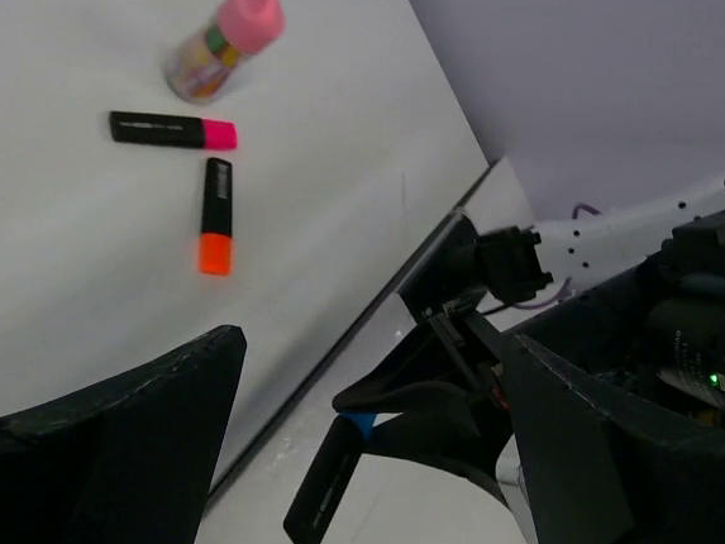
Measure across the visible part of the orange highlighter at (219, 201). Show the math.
Physical size: about 10.4 cm
Opposite edges: (214, 273), (222, 159)
Size in the image = sqrt((222 - 214)^2 + (273 - 159)^2) = 114 px
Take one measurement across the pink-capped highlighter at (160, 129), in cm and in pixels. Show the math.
Physical size: about 10.3 cm
Opposite edges: (111, 125), (235, 136)
Size in the image = sqrt((235 - 111)^2 + (136 - 125)^2) = 124 px
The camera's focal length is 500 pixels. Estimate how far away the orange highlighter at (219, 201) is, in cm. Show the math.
Distance = focal length * physical size / size in the image = 500 * 10.4 / 114 = 45.6 cm
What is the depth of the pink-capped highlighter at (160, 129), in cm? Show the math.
Distance = focal length * physical size / size in the image = 500 * 10.3 / 124 = 41.5 cm
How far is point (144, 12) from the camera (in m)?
0.427
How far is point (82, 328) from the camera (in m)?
0.352
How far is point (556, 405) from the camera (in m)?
0.102
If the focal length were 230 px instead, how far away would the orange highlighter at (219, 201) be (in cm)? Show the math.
Distance = focal length * physical size / size in the image = 230 * 10.4 / 114 = 21.0 cm
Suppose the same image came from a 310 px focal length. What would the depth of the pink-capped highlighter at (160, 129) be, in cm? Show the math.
Distance = focal length * physical size / size in the image = 310 * 10.3 / 124 = 25.8 cm
